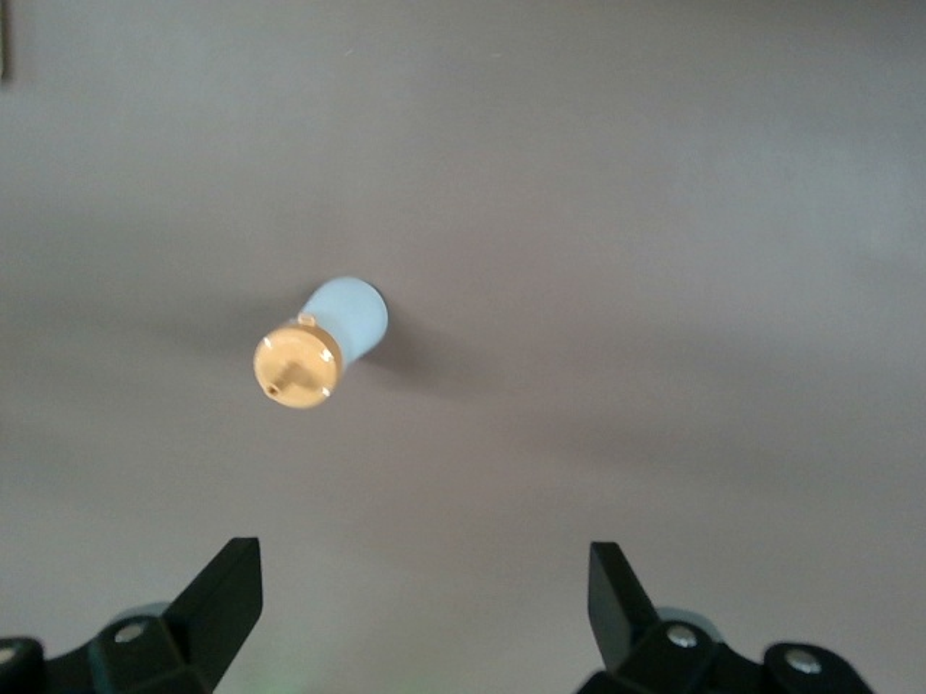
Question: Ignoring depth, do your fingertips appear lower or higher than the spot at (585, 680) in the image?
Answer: higher

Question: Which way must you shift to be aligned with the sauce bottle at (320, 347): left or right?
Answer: left

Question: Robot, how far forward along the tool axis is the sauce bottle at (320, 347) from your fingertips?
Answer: 19.7 cm

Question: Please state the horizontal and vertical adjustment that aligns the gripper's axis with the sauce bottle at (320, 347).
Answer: left by 8.0 cm, then up by 3.9 cm

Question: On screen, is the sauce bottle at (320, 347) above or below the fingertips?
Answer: above

